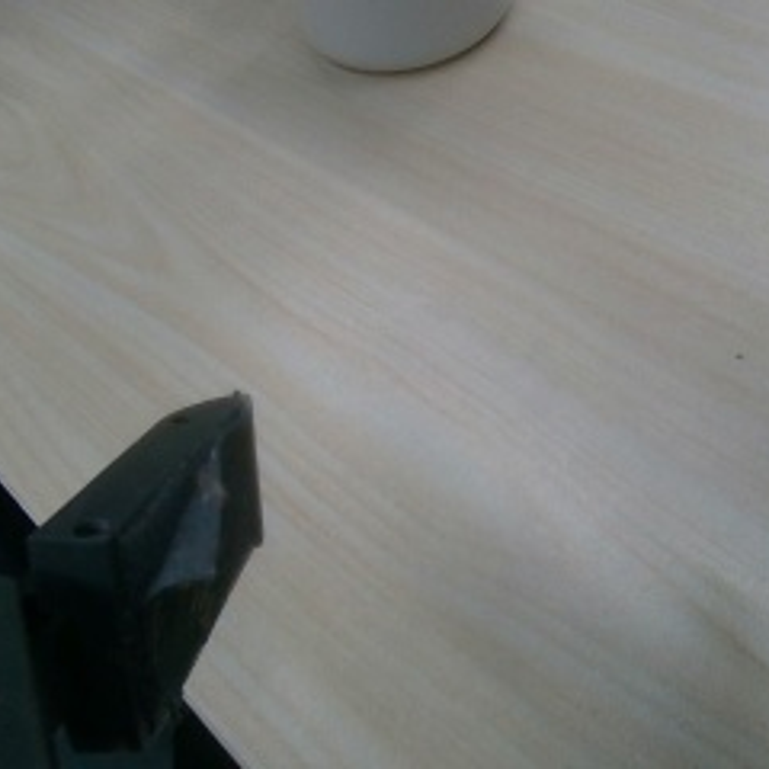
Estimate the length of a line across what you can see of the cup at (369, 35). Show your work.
True span ≈ 5.7 cm
Endpoints: (305, 35), (488, 35)
Span in pixels = 488 − 305 = 183 px
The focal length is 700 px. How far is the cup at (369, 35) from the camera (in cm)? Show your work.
Distance from the camera = focal length × true span / span in pixels = 700 × 5.7 / 183 = 21.8 cm
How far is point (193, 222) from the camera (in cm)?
19.5
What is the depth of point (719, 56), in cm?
20.0
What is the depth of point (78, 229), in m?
0.200
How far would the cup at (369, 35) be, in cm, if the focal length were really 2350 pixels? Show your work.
Distance from the camera = focal length × true span / span in pixels = 2350 × 5.7 / 183 = 73.2 cm
